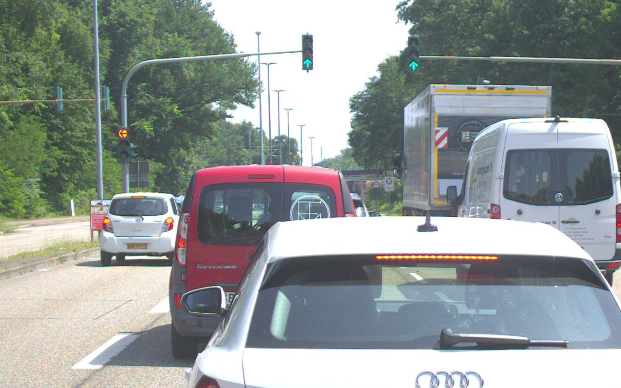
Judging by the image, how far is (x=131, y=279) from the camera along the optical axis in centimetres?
2507

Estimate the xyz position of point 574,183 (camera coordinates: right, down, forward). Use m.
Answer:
(3.78, -0.16, 20.76)

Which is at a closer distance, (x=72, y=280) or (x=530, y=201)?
(x=530, y=201)

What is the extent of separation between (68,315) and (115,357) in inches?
186

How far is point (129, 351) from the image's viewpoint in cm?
1389

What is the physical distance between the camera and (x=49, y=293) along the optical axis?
71.8ft

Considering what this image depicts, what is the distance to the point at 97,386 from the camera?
1135cm

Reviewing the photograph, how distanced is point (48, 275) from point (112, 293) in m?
5.04

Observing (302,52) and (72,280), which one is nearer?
(72,280)

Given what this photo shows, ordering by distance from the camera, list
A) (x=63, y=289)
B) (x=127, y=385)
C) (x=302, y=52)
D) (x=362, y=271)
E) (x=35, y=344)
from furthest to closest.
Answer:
(x=302, y=52)
(x=63, y=289)
(x=35, y=344)
(x=127, y=385)
(x=362, y=271)

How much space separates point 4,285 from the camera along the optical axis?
76.5 ft

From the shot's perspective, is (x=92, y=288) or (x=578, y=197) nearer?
(x=578, y=197)

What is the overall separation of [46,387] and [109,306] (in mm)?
8251

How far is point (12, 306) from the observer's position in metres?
19.3

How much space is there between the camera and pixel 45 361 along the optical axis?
43.1ft

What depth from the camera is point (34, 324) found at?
16845mm

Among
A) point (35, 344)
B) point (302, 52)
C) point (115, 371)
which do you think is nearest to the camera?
point (115, 371)

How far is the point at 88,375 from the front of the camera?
12.1 m

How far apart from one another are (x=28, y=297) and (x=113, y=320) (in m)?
4.08

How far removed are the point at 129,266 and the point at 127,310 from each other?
35.2 feet

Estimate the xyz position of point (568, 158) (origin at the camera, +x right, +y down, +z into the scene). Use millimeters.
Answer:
(3702, -501, 20804)

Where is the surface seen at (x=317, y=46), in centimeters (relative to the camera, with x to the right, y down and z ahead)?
(21, -474, 4704)

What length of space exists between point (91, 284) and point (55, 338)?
885 cm
